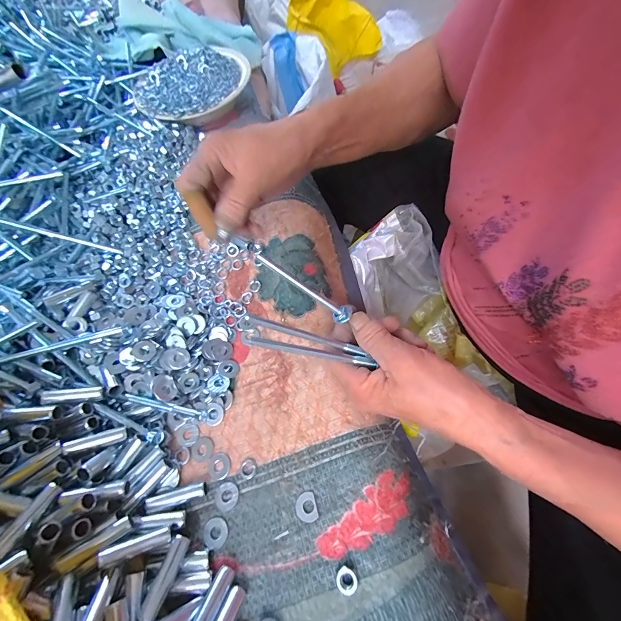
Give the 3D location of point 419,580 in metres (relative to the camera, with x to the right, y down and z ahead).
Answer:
(0.069, 0.172, 0.201)

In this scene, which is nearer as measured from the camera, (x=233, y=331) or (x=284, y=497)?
(x=284, y=497)

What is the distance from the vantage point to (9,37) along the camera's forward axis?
18.63 inches

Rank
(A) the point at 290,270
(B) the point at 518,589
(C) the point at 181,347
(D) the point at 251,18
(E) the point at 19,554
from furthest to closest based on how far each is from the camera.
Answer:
(D) the point at 251,18
(B) the point at 518,589
(A) the point at 290,270
(C) the point at 181,347
(E) the point at 19,554

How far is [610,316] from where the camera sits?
0.182 m

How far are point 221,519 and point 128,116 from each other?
51.6 cm

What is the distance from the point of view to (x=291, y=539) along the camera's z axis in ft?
0.717

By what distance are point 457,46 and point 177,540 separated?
45.3cm

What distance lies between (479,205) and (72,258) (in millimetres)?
402

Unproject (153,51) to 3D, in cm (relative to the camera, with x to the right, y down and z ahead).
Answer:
(-25.0, -41.3, 50.2)

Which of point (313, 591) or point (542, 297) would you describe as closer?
point (313, 591)

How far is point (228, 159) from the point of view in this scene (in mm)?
260

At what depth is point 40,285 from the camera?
0.308 m

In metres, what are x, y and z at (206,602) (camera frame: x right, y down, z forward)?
(-0.065, 0.183, 0.198)

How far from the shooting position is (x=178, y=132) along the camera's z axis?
435 mm

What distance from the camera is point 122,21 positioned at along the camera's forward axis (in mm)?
547

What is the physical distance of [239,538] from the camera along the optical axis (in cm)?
22.4

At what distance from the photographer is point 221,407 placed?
27.0 cm

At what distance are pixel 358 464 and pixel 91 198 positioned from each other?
42.7 cm

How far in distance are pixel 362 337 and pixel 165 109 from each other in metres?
0.421

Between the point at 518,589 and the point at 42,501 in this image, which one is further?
the point at 518,589

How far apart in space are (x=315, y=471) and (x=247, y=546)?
68mm

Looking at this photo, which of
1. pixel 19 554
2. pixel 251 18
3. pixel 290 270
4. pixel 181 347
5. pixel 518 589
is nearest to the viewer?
pixel 19 554
